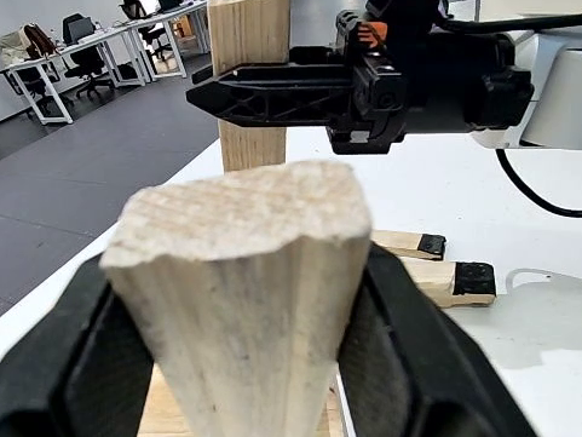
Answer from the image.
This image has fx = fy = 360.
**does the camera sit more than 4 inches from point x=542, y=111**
Yes.

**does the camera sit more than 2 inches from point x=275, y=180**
Yes.

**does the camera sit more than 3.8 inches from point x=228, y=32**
Yes.

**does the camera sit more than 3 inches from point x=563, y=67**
Yes.

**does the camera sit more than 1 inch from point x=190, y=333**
Yes.

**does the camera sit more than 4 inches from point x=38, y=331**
No.

